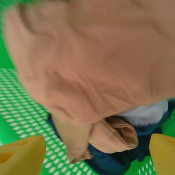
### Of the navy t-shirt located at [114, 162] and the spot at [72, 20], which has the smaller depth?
the spot at [72, 20]

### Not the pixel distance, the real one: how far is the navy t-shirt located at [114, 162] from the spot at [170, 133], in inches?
3.2 in

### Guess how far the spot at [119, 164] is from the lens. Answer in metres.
0.176 m

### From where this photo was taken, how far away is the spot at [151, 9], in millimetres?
114 mm

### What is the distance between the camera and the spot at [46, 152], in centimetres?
19.2 cm

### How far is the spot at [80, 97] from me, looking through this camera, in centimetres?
13.8 cm

